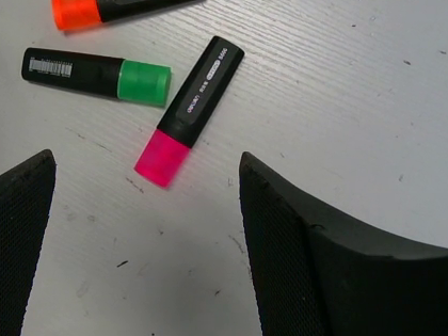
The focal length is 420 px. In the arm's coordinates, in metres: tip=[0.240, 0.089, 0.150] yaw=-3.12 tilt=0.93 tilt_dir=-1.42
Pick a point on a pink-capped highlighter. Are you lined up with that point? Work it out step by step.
Pink-capped highlighter: pixel (180, 126)
Going straight down, the gripper lands at: (184, 145)
Error right in the image ≈ -0.002 m
Error up in the image ≈ 0.012 m
Image right, in the arm's axes = (cos(yaw), sin(yaw)) = (cos(-3.12), sin(-3.12)) = (-1.000, -0.022)
Image up, in the arm's axes = (-sin(yaw), cos(yaw)) = (0.022, -1.000)
Move = error right × image right + error up × image up = -0.002 × (-1.000, -0.022) + 0.012 × (0.022, -1.000) = (0.002, -0.012) m
New position = tip + move = (0.240, 0.089) + (0.002, -0.012) = (0.242, 0.077) m
Distance to move = √(0.002² + (-0.012)²) = 0.012 m
Lined up (within 0.02 m)? 0.012 < 0.02, so yes
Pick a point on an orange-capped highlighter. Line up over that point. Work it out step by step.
Orange-capped highlighter: pixel (105, 1)
Going straight down, the gripper lands at: (184, 145)
Error right in the image ≈ -0.053 m
Error up in the image ≈ 0.095 m
Image right, in the arm's axes = (cos(yaw), sin(yaw)) = (cos(-3.12), sin(-3.12)) = (-1.000, -0.022)
Image up, in the arm's axes = (-sin(yaw), cos(yaw)) = (0.022, -1.000)
Move = error right × image right + error up × image up = -0.053 × (-1.000, -0.022) + 0.095 × (0.022, -1.000) = (0.055, -0.094) m
New position = tip + move = (0.240, 0.089) + (0.055, -0.094) = (0.295, -0.005) m
Distance to move = √(0.055² + (-0.094)²) = 0.109 m
Lined up to begin with (within 0.02 m)? 0.109 ≥ 0.02, so no
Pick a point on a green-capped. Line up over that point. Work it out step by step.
Green-capped: pixel (143, 81)
Going straight down, the gripper lands at: (184, 145)
Error right in the image ≈ -0.027 m
Error up in the image ≈ 0.042 m
Image right, in the arm's axes = (cos(yaw), sin(yaw)) = (cos(-3.12), sin(-3.12)) = (-1.000, -0.022)
Image up, in the arm's axes = (-sin(yaw), cos(yaw)) = (0.022, -1.000)
Move = error right × image right + error up × image up = -0.027 × (-1.000, -0.022) + 0.042 × (0.022, -1.000) = (0.028, -0.041) m
New position = tip + move = (0.240, 0.089) + (0.028, -0.041) = (0.268, 0.048) m
Distance to move = √(0.028² + (-0.041)²) = 0.050 m
Lined up to begin with (within 0.02 m)? 0.050 ≥ 0.02, so no
